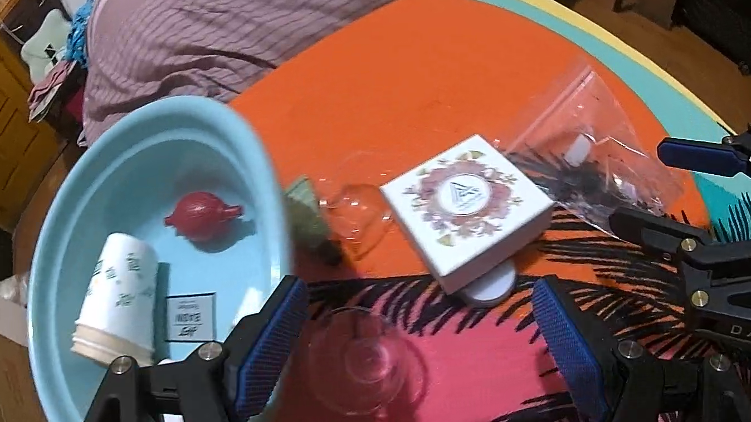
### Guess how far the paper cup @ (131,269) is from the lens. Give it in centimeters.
18.2cm

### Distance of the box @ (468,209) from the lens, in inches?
7.2in

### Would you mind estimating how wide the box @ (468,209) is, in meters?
0.073m

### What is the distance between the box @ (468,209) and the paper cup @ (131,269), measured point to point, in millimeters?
244mm

